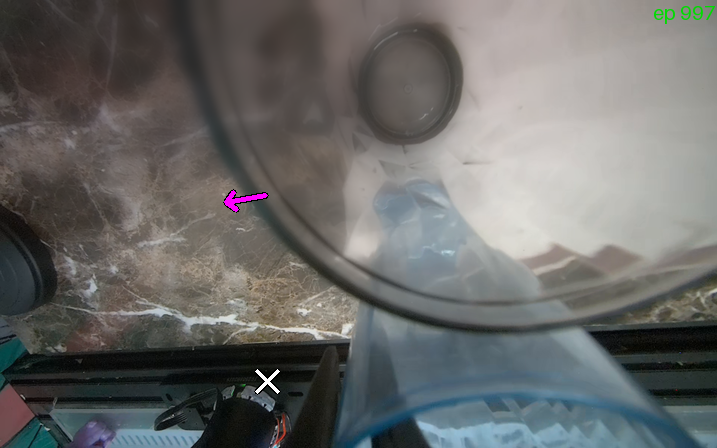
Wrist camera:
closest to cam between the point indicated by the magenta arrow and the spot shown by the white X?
point indicated by the magenta arrow
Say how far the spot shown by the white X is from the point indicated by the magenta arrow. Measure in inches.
7.0
